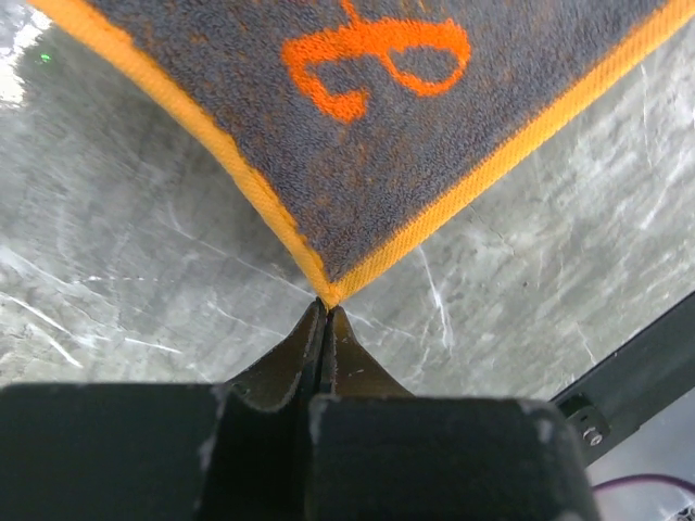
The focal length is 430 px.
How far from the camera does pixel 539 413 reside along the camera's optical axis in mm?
33

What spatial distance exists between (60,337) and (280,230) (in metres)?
0.086

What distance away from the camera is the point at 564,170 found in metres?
0.174

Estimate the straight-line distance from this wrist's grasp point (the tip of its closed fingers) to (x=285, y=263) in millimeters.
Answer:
25

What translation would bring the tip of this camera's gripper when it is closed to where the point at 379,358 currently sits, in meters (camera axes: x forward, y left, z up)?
(0.053, -0.022, -0.028)

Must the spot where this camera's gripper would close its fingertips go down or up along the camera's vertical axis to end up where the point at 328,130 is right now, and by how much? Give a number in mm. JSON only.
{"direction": "up", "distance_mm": 57}

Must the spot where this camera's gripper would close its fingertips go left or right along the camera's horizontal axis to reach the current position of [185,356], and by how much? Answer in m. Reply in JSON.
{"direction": "left", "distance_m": 0.057}

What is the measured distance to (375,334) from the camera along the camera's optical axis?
0.193 metres

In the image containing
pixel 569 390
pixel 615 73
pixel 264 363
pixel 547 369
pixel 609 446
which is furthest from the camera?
pixel 609 446

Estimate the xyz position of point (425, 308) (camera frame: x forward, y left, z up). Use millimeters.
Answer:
(193, -36, -21)

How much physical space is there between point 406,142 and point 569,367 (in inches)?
8.20

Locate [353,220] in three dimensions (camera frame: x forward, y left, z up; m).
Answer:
(0.140, -0.002, 0.014)

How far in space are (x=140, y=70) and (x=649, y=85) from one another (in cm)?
18.0

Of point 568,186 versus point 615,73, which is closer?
point 615,73

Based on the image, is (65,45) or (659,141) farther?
(659,141)

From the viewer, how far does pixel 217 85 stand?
11.2 centimetres

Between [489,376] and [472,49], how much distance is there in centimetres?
17.8

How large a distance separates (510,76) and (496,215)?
5.9 cm

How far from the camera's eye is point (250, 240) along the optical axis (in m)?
0.146

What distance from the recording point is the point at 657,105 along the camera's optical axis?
0.170m

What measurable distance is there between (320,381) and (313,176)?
68 millimetres

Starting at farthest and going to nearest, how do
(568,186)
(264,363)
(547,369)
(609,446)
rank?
(609,446) > (547,369) > (568,186) > (264,363)

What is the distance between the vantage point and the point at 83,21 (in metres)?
0.095

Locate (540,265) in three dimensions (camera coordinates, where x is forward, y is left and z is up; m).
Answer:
(0.202, -0.093, -0.001)

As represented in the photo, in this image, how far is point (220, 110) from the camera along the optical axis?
0.115m

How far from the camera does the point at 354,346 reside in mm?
103

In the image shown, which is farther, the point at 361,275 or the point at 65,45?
the point at 361,275
